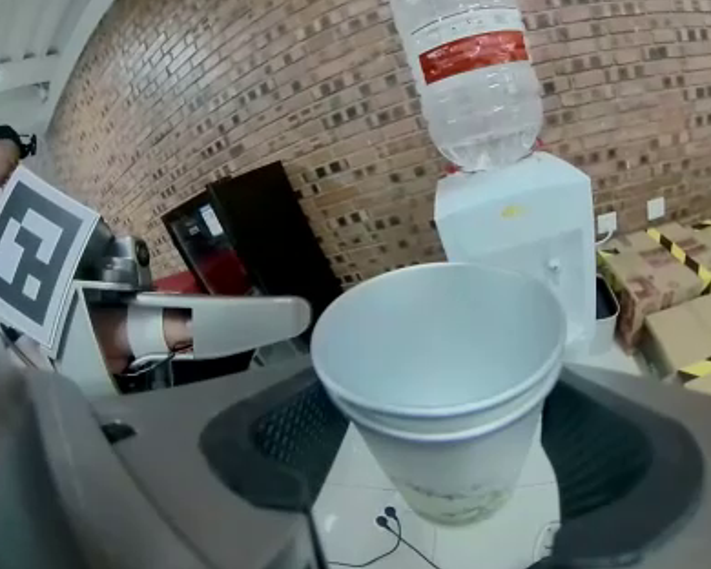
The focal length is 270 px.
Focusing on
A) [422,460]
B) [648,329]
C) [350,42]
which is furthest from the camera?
[350,42]

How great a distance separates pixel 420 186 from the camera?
1.00 metres

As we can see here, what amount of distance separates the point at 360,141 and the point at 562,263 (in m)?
0.84

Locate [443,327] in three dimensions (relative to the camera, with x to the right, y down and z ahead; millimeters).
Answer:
(34, 18, 107)

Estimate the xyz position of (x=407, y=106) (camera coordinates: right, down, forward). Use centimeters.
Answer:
(15.3, -62.2, 82.7)

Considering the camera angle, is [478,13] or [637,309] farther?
[637,309]

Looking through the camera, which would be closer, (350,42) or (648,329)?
(648,329)

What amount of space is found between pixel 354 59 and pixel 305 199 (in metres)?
0.62

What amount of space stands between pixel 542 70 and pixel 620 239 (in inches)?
30.09

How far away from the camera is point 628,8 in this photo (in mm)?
299

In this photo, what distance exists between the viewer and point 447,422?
0.06 m

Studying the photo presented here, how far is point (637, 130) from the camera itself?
533mm

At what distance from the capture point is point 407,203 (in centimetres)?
105.7

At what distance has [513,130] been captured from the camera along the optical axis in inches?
14.61

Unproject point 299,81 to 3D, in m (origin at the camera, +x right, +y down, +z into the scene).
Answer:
(-0.262, -0.754, 0.906)

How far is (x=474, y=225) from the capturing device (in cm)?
43.2

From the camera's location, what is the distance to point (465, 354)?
10.7 cm

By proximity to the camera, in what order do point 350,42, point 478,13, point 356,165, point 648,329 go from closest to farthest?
point 478,13, point 648,329, point 350,42, point 356,165

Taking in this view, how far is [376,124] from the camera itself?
0.91 m

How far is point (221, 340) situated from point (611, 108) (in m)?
1.18

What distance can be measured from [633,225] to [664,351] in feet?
1.96

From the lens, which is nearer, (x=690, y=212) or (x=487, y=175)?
(x=487, y=175)

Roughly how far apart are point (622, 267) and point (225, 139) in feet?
5.78
